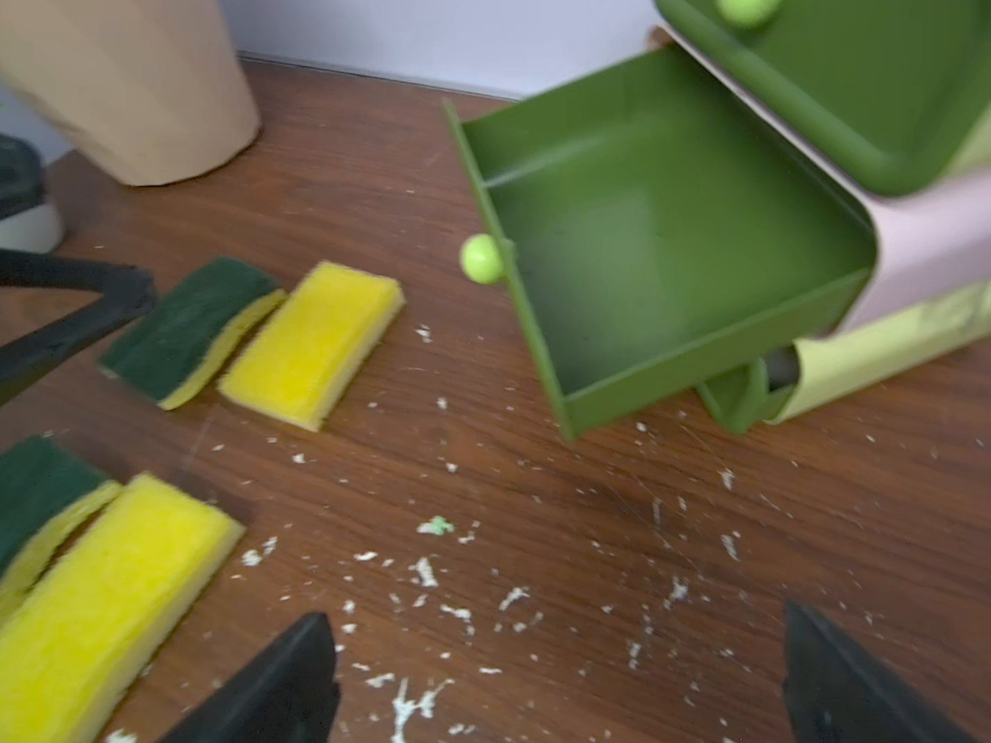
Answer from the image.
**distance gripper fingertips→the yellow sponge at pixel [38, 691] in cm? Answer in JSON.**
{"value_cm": 28.6}

